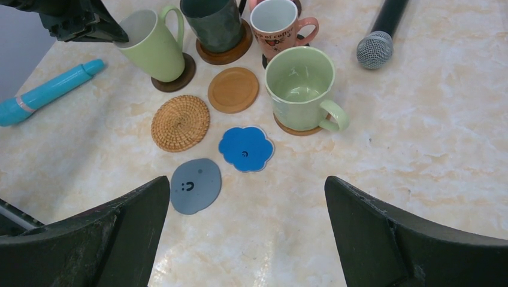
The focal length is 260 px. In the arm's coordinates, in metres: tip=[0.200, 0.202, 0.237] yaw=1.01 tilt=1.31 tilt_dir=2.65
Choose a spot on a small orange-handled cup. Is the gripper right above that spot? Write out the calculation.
Small orange-handled cup: pixel (275, 24)
Spot straight below the gripper: (286, 229)
Error right in the image ≈ 0.006 m, after correcting for the viewing angle (in raw pixels, the point is left of the landing spot)
Error up in the image ≈ 0.294 m
Image right, in the arm's axes = (cos(yaw), sin(yaw)) = (cos(1.01), sin(1.01)) = (0.532, 0.847)
Image up, in the arm's axes = (-sin(yaw), cos(yaw)) = (-0.847, 0.532)
Move = error right × image right + error up × image up = 0.006 × (0.532, 0.847) + 0.294 × (-0.847, 0.532) = (-0.246, 0.161) m
Goal = tip + move = (0.200, 0.202) + (-0.246, 0.161) = (-0.046, 0.363) m
Distance to move = √((-0.246)² + 0.161²) = 0.294 m
Lined up (within 0.02 m)? 0.294 ≥ 0.02, so no
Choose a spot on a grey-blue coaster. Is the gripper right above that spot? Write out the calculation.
Grey-blue coaster: pixel (196, 180)
Spot straight below the gripper: (286, 229)
Error right in the image ≈ -0.134 m
Error up in the image ≈ 0.074 m
Image right, in the arm's axes = (cos(yaw), sin(yaw)) = (cos(1.01), sin(1.01)) = (0.532, 0.847)
Image up, in the arm's axes = (-sin(yaw), cos(yaw)) = (-0.847, 0.532)
Move = error right × image right + error up × image up = -0.134 × (0.532, 0.847) + 0.074 × (-0.847, 0.532) = (-0.134, -0.074) m
Goal = tip + move = (0.200, 0.202) + (-0.134, -0.074) = (0.066, 0.128) m
Distance to move = √((-0.134)² + (-0.074)²) = 0.153 m
Lined up (within 0.02 m)? 0.153 ≥ 0.02, so no
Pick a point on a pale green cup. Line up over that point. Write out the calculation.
Pale green cup: pixel (301, 69)
Spot straight below the gripper: (286, 229)
Error right in the image ≈ 0.038 m
Error up in the image ≈ 0.207 m
Image right, in the arm's axes = (cos(yaw), sin(yaw)) = (cos(1.01), sin(1.01)) = (0.532, 0.847)
Image up, in the arm's axes = (-sin(yaw), cos(yaw)) = (-0.847, 0.532)
Move = error right × image right + error up × image up = 0.038 × (0.532, 0.847) + 0.207 × (-0.847, 0.532) = (-0.155, 0.142) m
Goal = tip + move = (0.200, 0.202) + (-0.155, 0.142) = (0.045, 0.344) m
Distance to move = √((-0.155)² + 0.142²) = 0.210 m
Already lined up (within 0.02 m)? 0.210 ≥ 0.02, so no
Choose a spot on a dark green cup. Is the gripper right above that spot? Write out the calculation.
Dark green cup: pixel (212, 15)
Spot straight below the gripper: (286, 229)
Error right in the image ≈ -0.087 m
Error up in the image ≈ 0.303 m
Image right, in the arm's axes = (cos(yaw), sin(yaw)) = (cos(1.01), sin(1.01)) = (0.532, 0.847)
Image up, in the arm's axes = (-sin(yaw), cos(yaw)) = (-0.847, 0.532)
Move = error right × image right + error up × image up = -0.087 × (0.532, 0.847) + 0.303 × (-0.847, 0.532) = (-0.303, 0.088) m
Goal = tip + move = (0.200, 0.202) + (-0.303, 0.088) = (-0.103, 0.290) m
Distance to move = √((-0.303)² + 0.088²) = 0.316 m
Lined up (within 0.02 m)? 0.316 ≥ 0.02, so no
